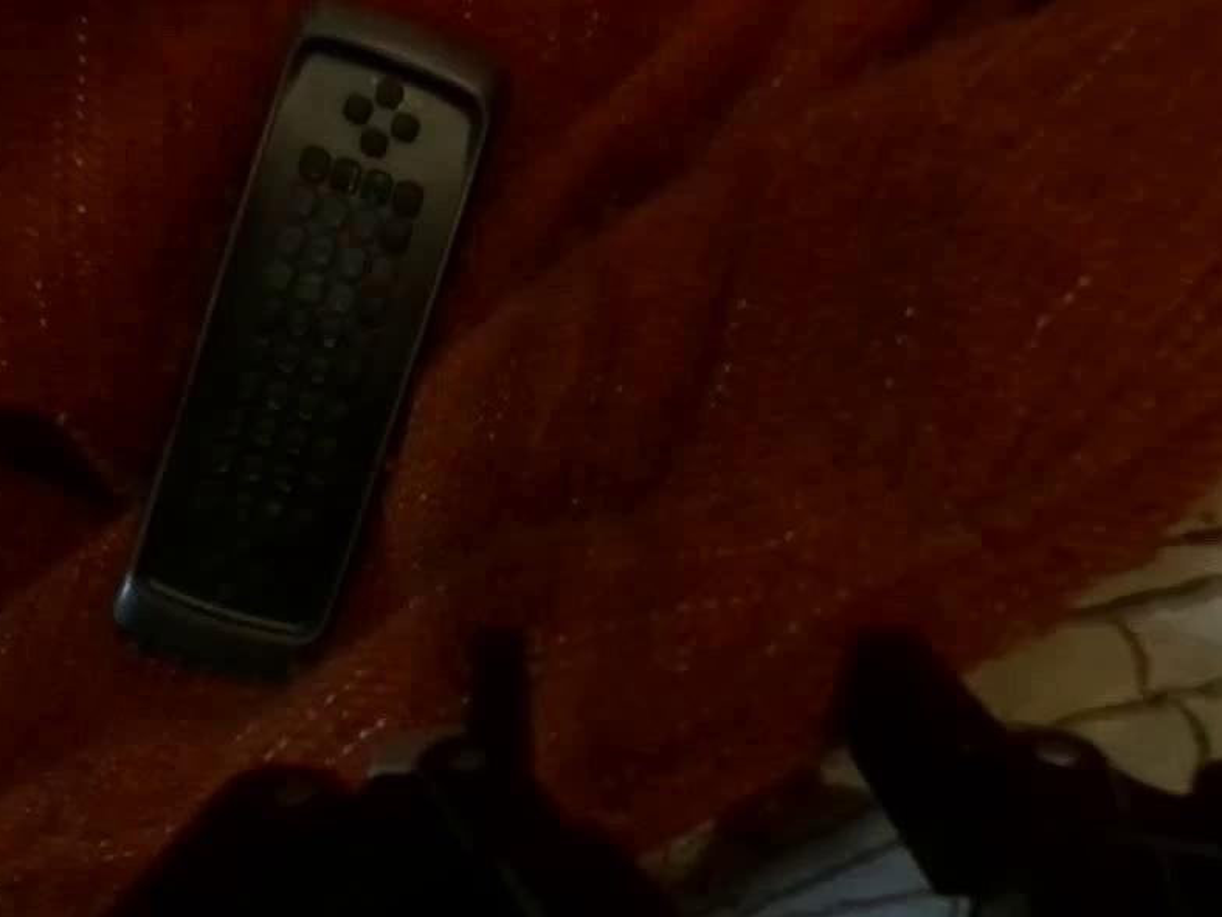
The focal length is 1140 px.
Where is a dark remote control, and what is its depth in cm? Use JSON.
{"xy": [300, 357], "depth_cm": 26.9}
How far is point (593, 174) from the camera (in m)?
0.267
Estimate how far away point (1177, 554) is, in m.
0.180
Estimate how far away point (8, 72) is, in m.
0.254
